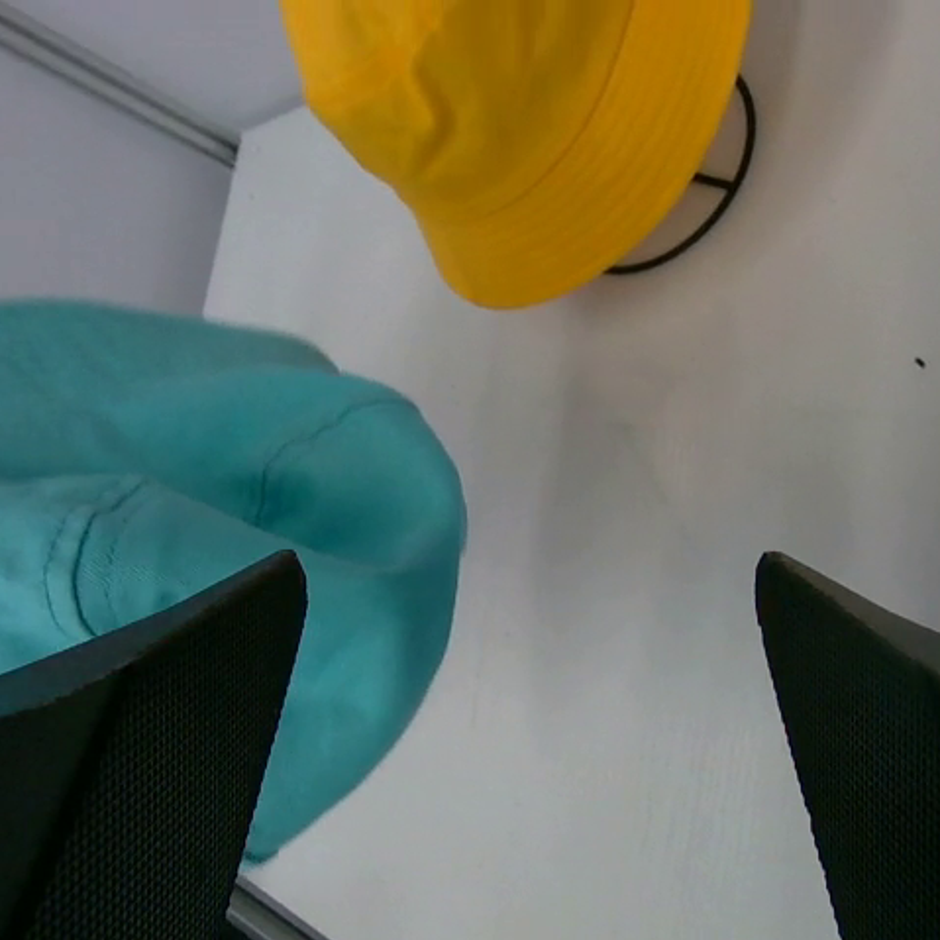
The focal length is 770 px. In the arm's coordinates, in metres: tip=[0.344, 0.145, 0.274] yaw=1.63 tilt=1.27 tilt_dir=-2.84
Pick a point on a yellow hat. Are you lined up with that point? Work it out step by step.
Yellow hat: at (540, 128)
Going straight down, the gripper lands at: (893, 643)
Error right in the picture ≈ -0.075 m
Error up in the picture ≈ 0.212 m
Picture right, in the arm's axes = (cos(yaw), sin(yaw)) = (cos(1.63), sin(1.63)) = (-0.059, 0.998)
Picture up, in the arm's axes = (-sin(yaw), cos(yaw)) = (-0.998, -0.059)
Move = error right × picture right + error up × picture up = -0.075 × (-0.059, 0.998) + 0.212 × (-0.998, -0.059) = (-0.207, -0.087) m
New position = tip + move = (0.344, 0.145) + (-0.207, -0.087) = (0.137, 0.058) m
Distance to move = √((-0.207)² + (-0.087)²) = 0.225 m
Lined up (within 0.02 m)? 0.225 ≥ 0.02, so no
